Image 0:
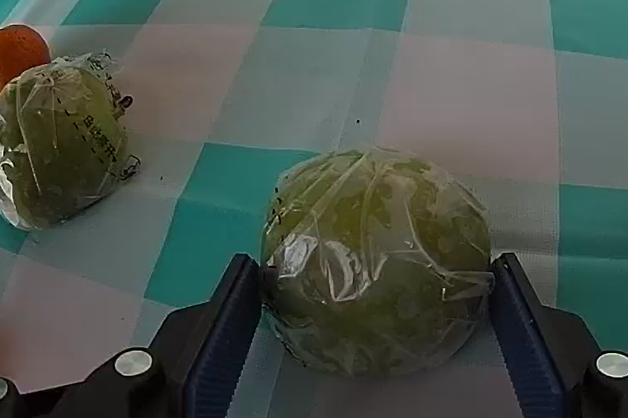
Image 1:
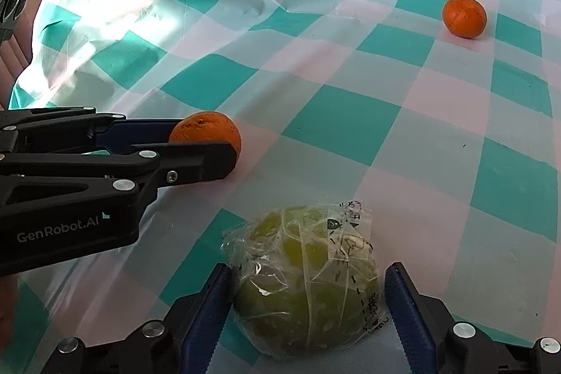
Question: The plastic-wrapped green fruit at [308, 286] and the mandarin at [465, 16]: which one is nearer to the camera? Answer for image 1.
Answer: the plastic-wrapped green fruit

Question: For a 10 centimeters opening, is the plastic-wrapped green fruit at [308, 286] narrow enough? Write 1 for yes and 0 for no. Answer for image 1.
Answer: 1

